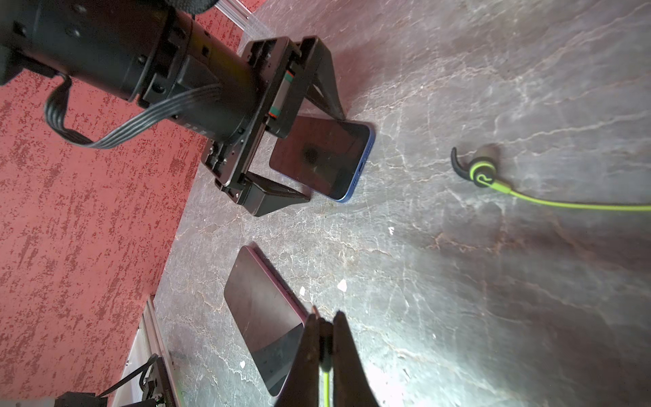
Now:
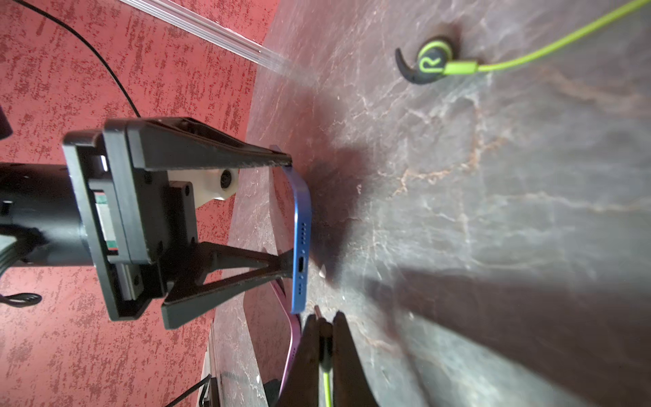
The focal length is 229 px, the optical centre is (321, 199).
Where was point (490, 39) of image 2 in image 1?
[518, 174]
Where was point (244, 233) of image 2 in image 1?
[217, 217]
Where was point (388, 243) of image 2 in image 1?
[417, 281]
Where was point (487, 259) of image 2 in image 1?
[497, 313]
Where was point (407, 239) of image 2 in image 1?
[435, 284]
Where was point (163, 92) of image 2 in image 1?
hidden
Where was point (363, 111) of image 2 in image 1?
[401, 167]
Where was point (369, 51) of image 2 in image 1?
[412, 118]
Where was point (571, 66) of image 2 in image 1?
[563, 220]
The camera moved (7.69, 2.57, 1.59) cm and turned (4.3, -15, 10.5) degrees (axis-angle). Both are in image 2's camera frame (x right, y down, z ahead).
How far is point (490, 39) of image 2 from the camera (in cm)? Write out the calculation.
Same point in image 1: (518, 174)
Lens distortion: small, but non-square pixels can throw off triangulation
Estimated depth ≈ 8.1 cm
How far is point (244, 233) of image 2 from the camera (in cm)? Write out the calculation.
Same point in image 1: (217, 217)
Lens distortion: small
With the camera's turn undone = (217, 217) rotated by (-4.3, 15, -10.5) degrees = (288, 245)
Shift in x = 288 - 244 = 44 px
Pixels from centre = 288 - 321 = -33 px
Depth = (focal length * move right - pixels from centre * move ahead) / shift = (229 * 7.69 - (-33) * 1.59) / 44 = (1761.01 - (-52.47)) / 44 = 1813.48 / 44 = 41.2 cm
